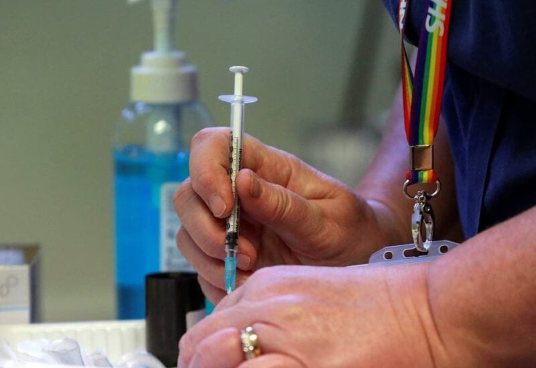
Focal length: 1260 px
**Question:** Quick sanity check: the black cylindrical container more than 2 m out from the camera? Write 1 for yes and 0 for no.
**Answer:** 0

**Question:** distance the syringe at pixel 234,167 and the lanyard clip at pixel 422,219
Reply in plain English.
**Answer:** It's about 0.12 m.

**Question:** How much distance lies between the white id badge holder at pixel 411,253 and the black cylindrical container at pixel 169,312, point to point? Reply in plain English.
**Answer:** Approximately 0.20 m.

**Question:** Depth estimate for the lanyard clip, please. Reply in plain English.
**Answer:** About 0.70 m.

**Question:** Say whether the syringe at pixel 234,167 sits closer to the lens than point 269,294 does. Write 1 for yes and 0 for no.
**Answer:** 0

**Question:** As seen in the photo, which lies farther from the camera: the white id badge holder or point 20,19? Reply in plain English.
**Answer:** Point 20,19 lies farther out.

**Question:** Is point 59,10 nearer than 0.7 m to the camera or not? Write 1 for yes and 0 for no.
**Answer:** 0

